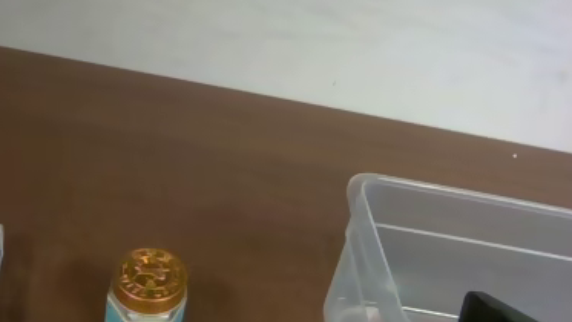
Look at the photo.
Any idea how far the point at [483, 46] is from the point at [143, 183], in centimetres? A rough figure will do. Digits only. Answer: 44
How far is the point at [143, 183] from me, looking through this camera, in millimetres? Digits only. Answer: 409
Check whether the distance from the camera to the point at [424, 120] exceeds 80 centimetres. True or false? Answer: false
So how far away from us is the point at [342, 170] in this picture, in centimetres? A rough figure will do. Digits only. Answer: 51
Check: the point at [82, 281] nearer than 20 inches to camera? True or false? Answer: true
